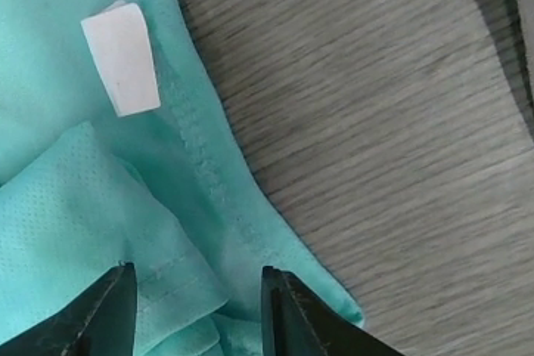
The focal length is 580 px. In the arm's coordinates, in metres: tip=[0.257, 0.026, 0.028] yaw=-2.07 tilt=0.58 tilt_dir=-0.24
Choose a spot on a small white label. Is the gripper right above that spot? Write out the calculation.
Small white label: pixel (117, 33)
Where the gripper would land: (200, 285)
Offset right in the picture ~ -0.021 m
Offset up in the picture ~ 0.062 m
Picture right, in the arm's axes = (cos(yaw), sin(yaw)) = (cos(-2.07), sin(-2.07)) = (-0.479, -0.878)
Picture up, in the arm's axes = (-sin(yaw), cos(yaw)) = (0.878, -0.479)
Move = offset right * picture right + offset up * picture up = -0.021 * (-0.479, -0.878) + 0.062 * (0.878, -0.479) = (0.064, -0.011) m
New position = tip + move = (0.257, 0.026) + (0.064, -0.011) = (0.321, 0.015) m
Distance to move = sqrt(0.064**2 + (-0.011)**2) = 0.065 m
Lined up (within 0.02 m)? 0.065 >= 0.02, so no
